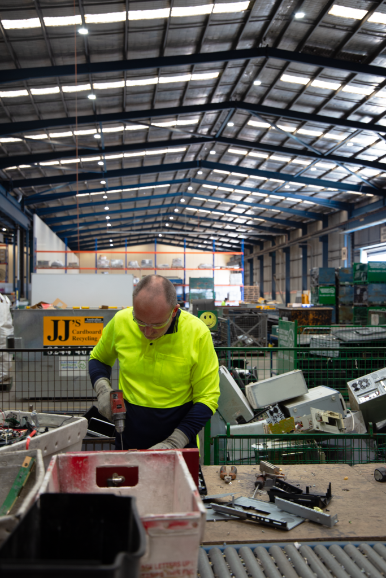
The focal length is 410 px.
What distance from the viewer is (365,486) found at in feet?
7.70

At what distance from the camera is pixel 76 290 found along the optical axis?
878 cm

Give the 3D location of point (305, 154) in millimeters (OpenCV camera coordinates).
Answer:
(4269, -5095, 15742)

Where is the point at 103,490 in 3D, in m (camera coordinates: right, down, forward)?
(-0.31, 0.69, 1.43)

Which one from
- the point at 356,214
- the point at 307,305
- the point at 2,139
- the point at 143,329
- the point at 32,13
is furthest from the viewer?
the point at 356,214

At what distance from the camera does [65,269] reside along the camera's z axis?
21.7m

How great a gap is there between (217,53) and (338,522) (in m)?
10.5

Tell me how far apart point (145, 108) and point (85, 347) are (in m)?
10.4

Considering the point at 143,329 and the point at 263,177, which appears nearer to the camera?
the point at 143,329

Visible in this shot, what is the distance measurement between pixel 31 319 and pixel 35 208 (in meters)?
15.3

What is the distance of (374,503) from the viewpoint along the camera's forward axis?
2148 millimetres

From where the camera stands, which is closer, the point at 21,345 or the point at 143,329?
the point at 143,329

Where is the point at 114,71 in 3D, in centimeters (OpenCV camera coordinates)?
(-183, -507, 967)

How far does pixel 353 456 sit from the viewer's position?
137 inches

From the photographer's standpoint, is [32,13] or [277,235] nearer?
[32,13]

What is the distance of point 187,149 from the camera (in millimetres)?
17641

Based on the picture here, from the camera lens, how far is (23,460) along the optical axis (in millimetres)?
1525

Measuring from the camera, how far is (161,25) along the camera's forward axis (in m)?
8.55

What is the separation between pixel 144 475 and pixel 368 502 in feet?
4.50

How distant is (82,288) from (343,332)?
5.22 metres

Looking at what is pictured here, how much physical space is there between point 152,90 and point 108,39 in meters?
3.06

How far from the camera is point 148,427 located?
7.29ft

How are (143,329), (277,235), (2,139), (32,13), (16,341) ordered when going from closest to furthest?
1. (143,329)
2. (16,341)
3. (32,13)
4. (2,139)
5. (277,235)
